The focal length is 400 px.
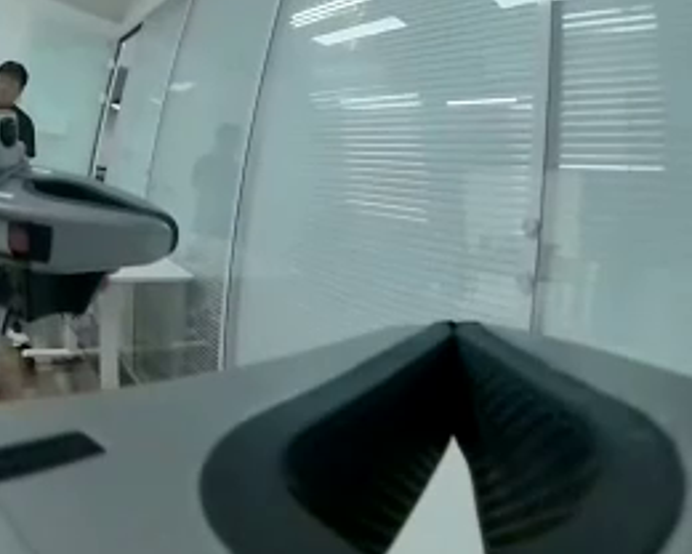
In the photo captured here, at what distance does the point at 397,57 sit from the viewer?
37.98 inches

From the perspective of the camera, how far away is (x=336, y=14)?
1.13 meters

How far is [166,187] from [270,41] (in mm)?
945

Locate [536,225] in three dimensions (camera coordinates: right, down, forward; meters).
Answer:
(0.377, -0.087, 0.754)

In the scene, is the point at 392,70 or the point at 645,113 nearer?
the point at 645,113

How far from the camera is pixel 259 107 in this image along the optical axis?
1417mm

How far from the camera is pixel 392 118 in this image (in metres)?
0.99

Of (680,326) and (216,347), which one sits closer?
(680,326)

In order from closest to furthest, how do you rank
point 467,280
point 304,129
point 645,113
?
point 645,113, point 467,280, point 304,129

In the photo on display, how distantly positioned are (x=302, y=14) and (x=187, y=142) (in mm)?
856

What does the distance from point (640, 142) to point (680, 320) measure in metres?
0.34

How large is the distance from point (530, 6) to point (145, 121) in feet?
7.55

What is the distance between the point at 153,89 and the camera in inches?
88.30

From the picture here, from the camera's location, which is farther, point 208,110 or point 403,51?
point 208,110

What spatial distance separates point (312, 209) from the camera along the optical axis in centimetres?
121.6

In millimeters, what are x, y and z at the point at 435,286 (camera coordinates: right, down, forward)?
(201, 26, 941)

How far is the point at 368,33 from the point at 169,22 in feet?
6.14

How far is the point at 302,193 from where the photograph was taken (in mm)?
1248

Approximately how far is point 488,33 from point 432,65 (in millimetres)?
169

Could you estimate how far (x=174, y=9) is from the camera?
2.16m

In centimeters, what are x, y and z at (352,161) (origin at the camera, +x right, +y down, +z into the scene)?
(1.1, -31.2, 109.5)

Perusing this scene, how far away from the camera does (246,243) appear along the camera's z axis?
4.825 feet

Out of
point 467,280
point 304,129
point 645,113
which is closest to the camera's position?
point 645,113
